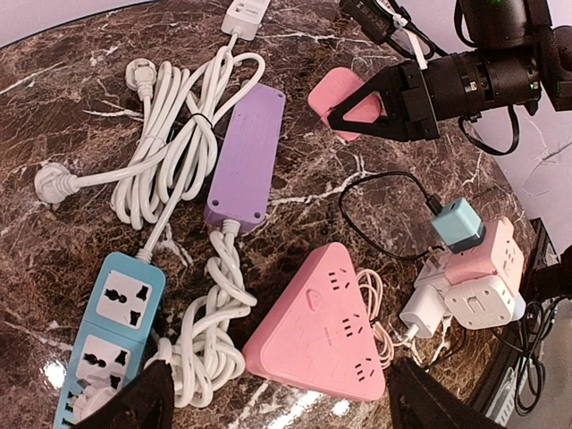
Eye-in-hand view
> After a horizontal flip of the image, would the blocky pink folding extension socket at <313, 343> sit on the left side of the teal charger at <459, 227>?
No
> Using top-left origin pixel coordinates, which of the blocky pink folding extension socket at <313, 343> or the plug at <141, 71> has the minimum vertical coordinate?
The plug
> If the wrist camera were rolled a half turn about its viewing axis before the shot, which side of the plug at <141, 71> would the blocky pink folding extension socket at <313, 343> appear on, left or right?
Left
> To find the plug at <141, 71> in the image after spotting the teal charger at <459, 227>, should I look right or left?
Left
